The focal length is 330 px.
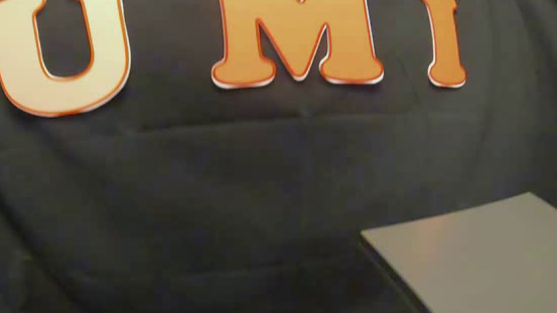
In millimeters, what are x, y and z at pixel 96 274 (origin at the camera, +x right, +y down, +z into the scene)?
(-420, 321, 646)

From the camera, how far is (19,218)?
0.562 m

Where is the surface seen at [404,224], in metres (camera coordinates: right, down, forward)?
(0.161, 0.086, 0.381)

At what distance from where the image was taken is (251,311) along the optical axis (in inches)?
31.09

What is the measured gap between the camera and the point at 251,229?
0.707 metres

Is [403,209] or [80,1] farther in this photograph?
[403,209]

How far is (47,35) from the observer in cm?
47.6

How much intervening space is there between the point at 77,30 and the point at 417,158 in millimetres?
802

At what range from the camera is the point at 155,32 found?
1.763 ft

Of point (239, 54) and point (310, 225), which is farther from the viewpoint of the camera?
point (310, 225)

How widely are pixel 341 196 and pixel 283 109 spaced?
0.861ft

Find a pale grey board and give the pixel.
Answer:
(502, 301)

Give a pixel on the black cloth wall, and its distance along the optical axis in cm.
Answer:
[155, 190], 62.4 cm

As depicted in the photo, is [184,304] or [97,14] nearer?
[97,14]

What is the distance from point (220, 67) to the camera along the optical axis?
1.931ft

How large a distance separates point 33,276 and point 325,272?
2.519 feet

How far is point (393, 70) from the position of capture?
2.281 ft

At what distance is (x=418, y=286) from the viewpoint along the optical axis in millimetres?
268

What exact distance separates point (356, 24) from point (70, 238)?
82.9 centimetres
